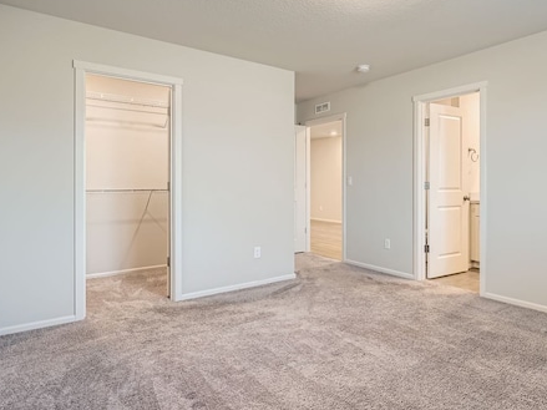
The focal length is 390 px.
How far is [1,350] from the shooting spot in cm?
284

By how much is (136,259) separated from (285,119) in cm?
263

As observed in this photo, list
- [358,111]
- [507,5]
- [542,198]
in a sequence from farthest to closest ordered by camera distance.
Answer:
[358,111] > [542,198] > [507,5]

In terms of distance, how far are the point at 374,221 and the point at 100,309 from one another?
314 cm

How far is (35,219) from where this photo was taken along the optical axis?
3232 millimetres

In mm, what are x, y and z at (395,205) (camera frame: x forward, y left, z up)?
(4564, -1487, 0)

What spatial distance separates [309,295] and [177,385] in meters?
1.86

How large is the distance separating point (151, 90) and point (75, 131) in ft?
6.63

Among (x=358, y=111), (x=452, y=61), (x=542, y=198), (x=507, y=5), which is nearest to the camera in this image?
(x=507, y=5)

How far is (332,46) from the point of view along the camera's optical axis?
11.8ft

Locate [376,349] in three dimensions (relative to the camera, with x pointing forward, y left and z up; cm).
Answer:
(256, -70, -97)

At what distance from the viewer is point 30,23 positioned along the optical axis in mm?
3167

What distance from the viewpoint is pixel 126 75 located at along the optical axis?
3559 mm

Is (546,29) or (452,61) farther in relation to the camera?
(452,61)

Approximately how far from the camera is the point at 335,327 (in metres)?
3.00

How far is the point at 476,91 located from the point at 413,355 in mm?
2659

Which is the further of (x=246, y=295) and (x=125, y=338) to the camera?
(x=246, y=295)

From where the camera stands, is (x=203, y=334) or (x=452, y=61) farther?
(x=452, y=61)

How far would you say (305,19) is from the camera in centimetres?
303

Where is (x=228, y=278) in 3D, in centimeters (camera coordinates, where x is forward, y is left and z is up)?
(416, 45, -76)

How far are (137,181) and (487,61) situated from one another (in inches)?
169

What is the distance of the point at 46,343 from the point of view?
2.94 metres

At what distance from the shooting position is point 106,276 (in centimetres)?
497
